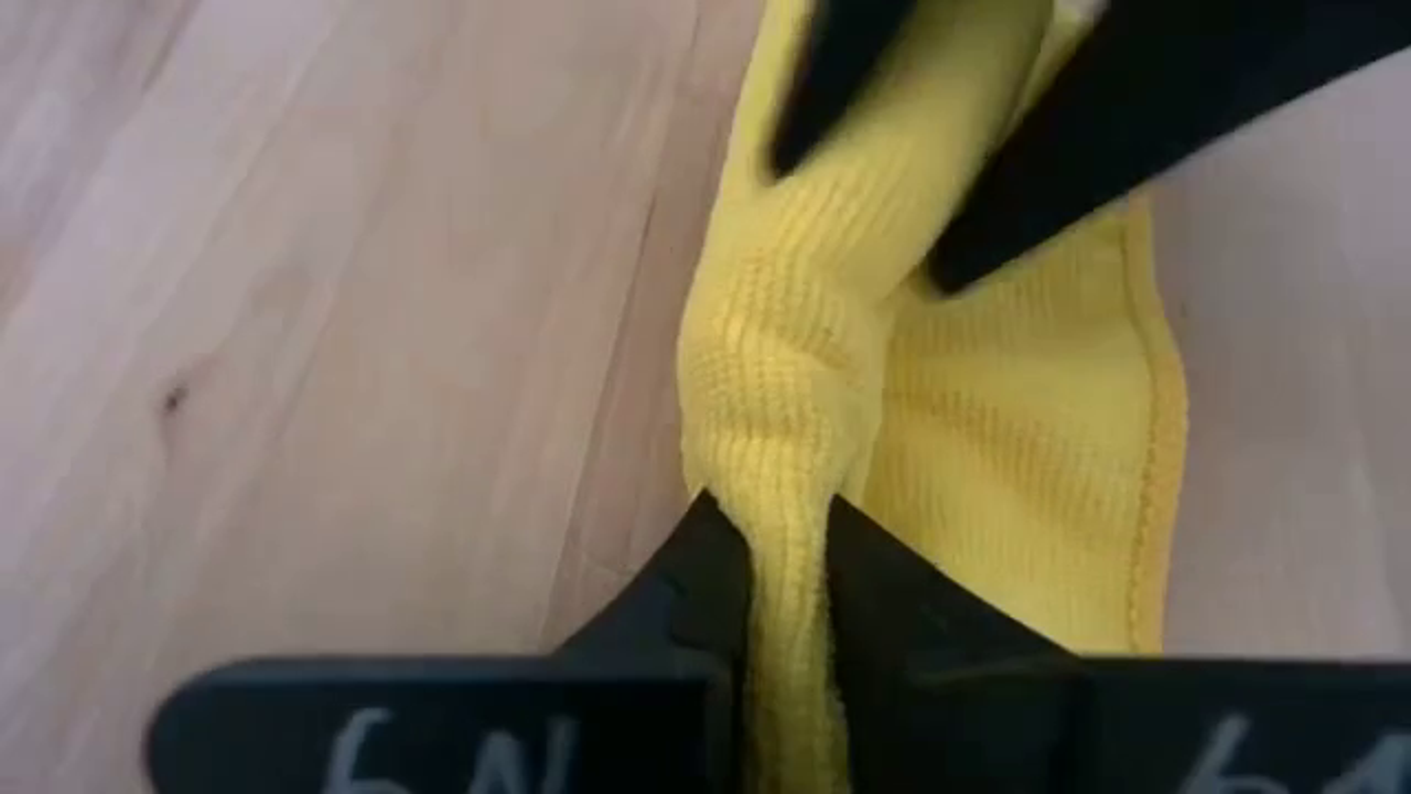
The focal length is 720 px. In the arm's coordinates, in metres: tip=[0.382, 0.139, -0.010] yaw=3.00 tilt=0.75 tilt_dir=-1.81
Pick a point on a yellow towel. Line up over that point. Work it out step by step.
Yellow towel: at (777, 453)
Where the gripper would land: (776, 516)
Offset right in the picture ~ -0.004 m
Offset up in the picture ~ 0.002 m
Picture right, in the arm's axes = (cos(yaw), sin(yaw)) = (cos(3.00), sin(3.00)) = (-0.990, 0.141)
Picture up, in the arm's axes = (-sin(yaw), cos(yaw)) = (-0.141, -0.990)
Move = offset right * picture right + offset up * picture up = -0.004 * (-0.990, 0.141) + 0.002 * (-0.141, -0.990) = (0.004, -0.003) m
Goal = tip + move = (0.382, 0.139) + (0.004, -0.003) = (0.386, 0.136) m
Distance to move = sqrt(0.004**2 + (-0.003)**2) = 0.005 m
Already lined up (within 0.02 m)? 0.005 < 0.02, so yes
